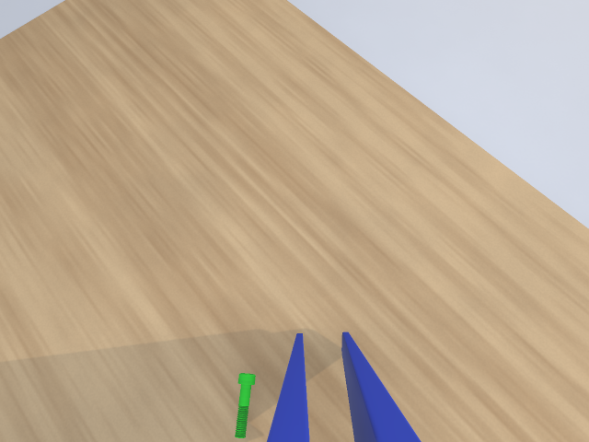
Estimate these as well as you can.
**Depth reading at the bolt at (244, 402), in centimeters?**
12.7 centimetres.

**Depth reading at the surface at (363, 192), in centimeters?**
15.8 centimetres.

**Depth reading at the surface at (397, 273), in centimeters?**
14.5 centimetres.

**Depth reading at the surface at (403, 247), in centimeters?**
14.9 centimetres.

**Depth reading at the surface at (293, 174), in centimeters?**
16.3 centimetres.

